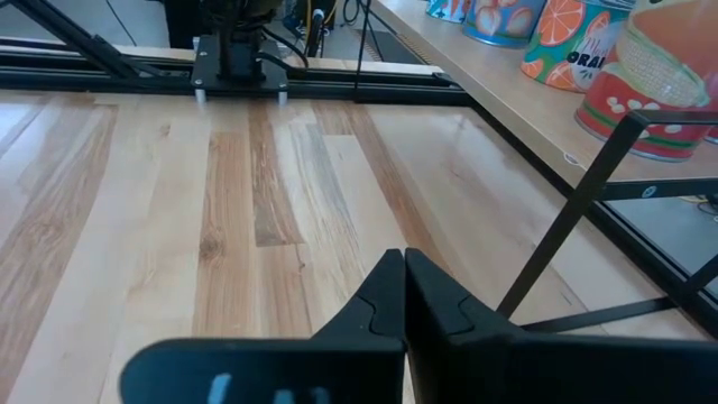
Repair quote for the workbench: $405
Work out how far pixel x=668, y=140 is from the camera's viewpoint.

19.0cm

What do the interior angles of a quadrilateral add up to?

The interior angles of a quadrilateral add up to 360 degrees.

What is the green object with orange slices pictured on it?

It is a can with a fruit design.

Estimate the real-world distance between the black frame rail near x=337, y=88 and pixel x=463, y=45.

23.7cm

Estimate the distance from the camera to pixel x=517, y=351.

3.9cm

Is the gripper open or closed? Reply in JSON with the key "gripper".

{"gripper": "closed"}

How far off is the black frame rail near x=337, y=88 from whoever took this picture?

52.8cm

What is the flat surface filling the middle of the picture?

It is a wooden tabletop made of light and brown strips.

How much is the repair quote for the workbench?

$405

